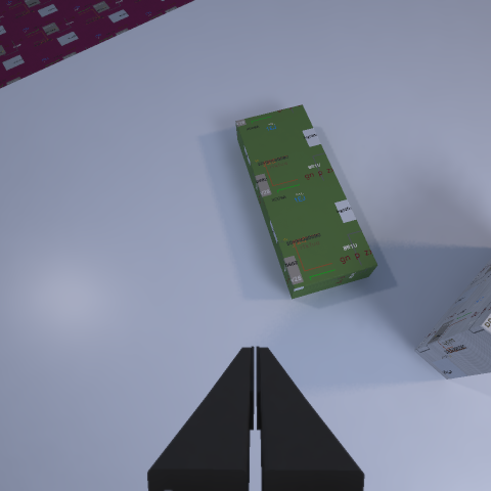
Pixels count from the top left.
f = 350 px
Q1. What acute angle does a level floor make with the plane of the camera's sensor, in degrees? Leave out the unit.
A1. 25

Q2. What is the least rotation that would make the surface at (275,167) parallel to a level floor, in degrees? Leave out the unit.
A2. 0

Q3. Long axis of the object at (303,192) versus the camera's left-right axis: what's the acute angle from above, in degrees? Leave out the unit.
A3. 75

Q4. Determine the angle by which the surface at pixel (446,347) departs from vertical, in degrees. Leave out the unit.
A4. 0

